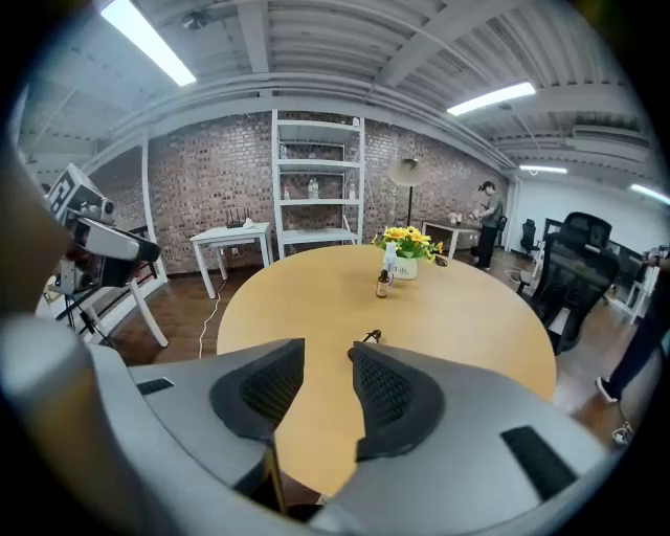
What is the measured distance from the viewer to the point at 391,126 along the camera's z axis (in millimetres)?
2056

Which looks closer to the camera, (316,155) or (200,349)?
(200,349)

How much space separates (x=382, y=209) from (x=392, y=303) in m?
2.440

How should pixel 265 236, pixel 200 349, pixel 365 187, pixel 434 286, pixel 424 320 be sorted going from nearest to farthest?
pixel 424 320 < pixel 434 286 < pixel 200 349 < pixel 265 236 < pixel 365 187

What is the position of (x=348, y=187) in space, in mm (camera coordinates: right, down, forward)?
(236, -1121, 2252)

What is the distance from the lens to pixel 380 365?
0.241 feet

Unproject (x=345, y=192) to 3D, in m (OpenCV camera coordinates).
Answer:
(0.205, -1.059, 2.269)

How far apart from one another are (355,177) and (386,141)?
2.845 ft

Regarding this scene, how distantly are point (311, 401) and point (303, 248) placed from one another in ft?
7.636

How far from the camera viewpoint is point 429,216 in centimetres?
278.5

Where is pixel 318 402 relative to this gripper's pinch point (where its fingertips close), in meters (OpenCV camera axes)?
(-0.013, 0.150, 0.077)

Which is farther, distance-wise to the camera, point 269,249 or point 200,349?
point 269,249

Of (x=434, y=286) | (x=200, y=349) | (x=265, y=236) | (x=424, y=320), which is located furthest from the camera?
(x=265, y=236)

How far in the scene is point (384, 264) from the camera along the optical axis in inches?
18.10

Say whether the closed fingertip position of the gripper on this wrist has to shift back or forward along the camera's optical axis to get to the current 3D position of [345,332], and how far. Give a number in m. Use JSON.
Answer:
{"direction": "forward", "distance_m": 0.211}

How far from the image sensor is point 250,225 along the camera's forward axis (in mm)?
1630

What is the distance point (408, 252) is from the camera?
469 millimetres

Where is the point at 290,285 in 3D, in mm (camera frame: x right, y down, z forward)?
(-138, 76, 505)

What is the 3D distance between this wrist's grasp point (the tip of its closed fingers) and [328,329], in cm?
23.8

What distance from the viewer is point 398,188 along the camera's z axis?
2.461 meters

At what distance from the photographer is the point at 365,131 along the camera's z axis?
2.028 meters

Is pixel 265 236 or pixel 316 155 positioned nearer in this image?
pixel 265 236

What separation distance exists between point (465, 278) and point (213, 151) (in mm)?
2979

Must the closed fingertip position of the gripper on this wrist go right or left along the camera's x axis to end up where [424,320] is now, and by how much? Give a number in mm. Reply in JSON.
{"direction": "right", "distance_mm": 227}

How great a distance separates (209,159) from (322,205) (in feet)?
5.979

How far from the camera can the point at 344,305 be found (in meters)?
0.408

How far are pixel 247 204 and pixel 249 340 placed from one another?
226.7 centimetres
